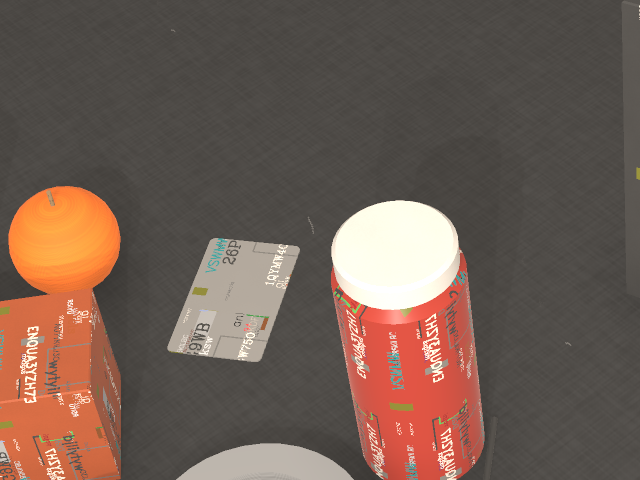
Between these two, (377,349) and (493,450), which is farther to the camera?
(493,450)

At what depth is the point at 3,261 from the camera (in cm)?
107.1

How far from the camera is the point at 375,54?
1.156 m

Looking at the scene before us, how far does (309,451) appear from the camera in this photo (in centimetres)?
91.6

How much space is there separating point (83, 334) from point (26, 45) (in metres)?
0.342

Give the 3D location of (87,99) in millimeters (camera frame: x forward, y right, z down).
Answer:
(1162, -146, -89)

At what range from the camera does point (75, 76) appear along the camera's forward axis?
1179 millimetres

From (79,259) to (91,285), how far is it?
24 mm

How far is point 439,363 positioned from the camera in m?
0.850

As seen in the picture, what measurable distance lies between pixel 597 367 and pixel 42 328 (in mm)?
287

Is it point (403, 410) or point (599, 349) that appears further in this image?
point (599, 349)

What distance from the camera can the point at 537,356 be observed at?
970mm

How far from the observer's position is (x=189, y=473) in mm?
916

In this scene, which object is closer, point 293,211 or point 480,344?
point 480,344

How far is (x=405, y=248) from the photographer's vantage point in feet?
2.718

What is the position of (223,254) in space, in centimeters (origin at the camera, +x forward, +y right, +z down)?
(105.1, -5.5, 0.8)

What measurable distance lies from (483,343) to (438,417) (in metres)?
0.113
